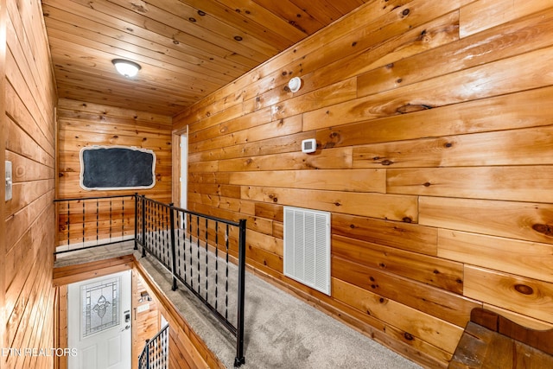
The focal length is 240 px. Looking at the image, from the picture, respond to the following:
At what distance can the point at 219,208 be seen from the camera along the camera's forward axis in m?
3.32

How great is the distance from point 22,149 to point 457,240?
7.71ft

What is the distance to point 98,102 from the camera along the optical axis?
3.95 metres

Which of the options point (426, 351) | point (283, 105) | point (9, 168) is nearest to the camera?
point (9, 168)

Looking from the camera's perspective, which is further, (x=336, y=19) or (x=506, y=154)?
(x=336, y=19)

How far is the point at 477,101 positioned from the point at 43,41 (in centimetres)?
312

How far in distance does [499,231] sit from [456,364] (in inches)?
26.2

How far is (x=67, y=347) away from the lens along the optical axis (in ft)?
13.2

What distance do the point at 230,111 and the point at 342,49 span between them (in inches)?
66.2

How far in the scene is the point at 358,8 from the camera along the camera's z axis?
5.89 feet

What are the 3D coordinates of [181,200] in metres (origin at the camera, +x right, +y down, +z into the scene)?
(-1.87, 0.31, 4.80)

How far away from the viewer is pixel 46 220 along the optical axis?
7.81ft

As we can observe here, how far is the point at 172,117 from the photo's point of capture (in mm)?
4766

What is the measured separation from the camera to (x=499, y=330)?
1.22m

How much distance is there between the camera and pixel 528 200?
3.77 ft

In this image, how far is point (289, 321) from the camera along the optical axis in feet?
6.13

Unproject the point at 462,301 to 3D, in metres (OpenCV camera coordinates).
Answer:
(1.02, 0.64, 1.33)

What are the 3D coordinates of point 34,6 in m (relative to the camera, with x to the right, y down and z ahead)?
(-1.52, -1.12, 1.54)

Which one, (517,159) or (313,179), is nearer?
(517,159)

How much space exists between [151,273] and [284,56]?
271 centimetres

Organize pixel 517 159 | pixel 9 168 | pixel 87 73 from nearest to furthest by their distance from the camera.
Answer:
pixel 9 168
pixel 517 159
pixel 87 73

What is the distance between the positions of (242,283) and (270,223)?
108 centimetres
